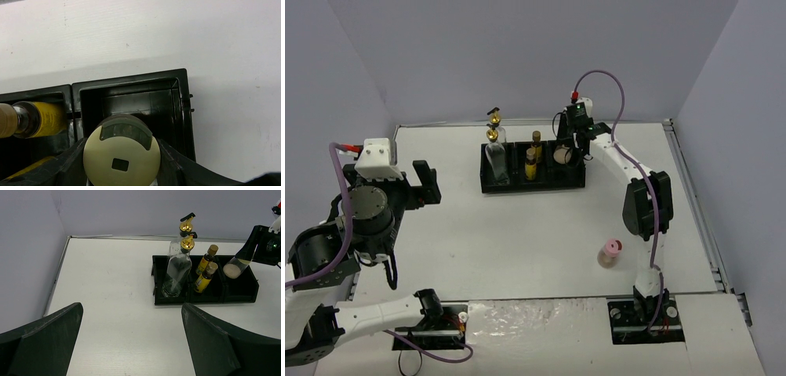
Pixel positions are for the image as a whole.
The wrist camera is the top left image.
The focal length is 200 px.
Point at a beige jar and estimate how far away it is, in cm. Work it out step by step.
Position in the image: (121, 162)
Endpoints: (94, 185), (149, 130)
Apparent size = sqrt((149 - 94)**2 + (185 - 130)**2) = 78 px
True size ~ 4.7 cm
Depth = focal length * true size / apparent size = 200 * 4.7 / 78 = 12.1 cm
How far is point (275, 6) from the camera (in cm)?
24.9
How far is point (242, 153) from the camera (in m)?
0.257
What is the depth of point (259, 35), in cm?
25.3
